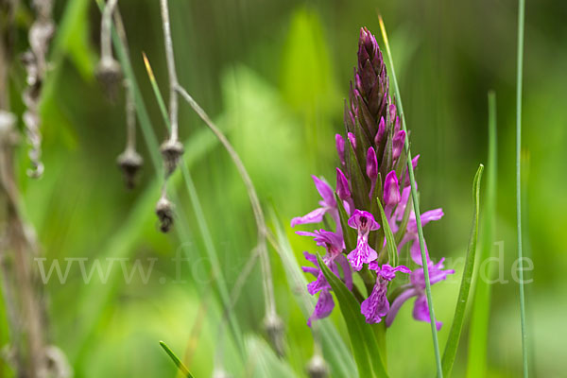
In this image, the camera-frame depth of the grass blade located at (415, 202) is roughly 22.0 cm.
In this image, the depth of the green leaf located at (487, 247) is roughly 28.3 cm.
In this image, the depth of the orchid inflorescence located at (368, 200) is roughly 23.2 cm.
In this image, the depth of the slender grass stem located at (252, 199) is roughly 25.5 cm.
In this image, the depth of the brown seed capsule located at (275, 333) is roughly 24.7 cm.
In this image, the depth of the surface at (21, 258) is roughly 31.5 cm.
